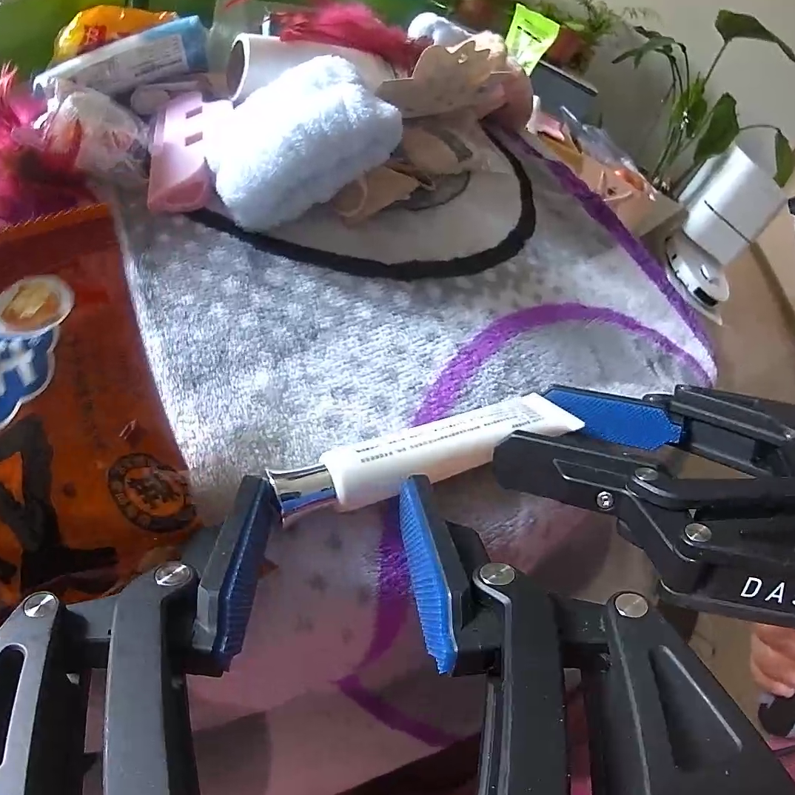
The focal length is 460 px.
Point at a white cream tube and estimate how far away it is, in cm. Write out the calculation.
Position in the image: (422, 454)
Opposite edges: (418, 427), (436, 481)
Apparent size = √((436 − 418)² + (481 − 427)²) = 57 px
Actual size ≈ 1.7 cm
Distance = focal length × actual size / apparent size = 460 × 1.7 / 57 = 13.7 cm
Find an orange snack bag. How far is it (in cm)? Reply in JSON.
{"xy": [4, 413], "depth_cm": 8.9}
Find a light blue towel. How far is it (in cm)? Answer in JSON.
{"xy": [307, 143], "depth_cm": 15.9}
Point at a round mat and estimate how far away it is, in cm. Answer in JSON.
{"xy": [455, 243], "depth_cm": 21.5}
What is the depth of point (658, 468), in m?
0.101
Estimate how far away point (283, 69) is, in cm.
19.0
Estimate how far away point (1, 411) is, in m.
0.089
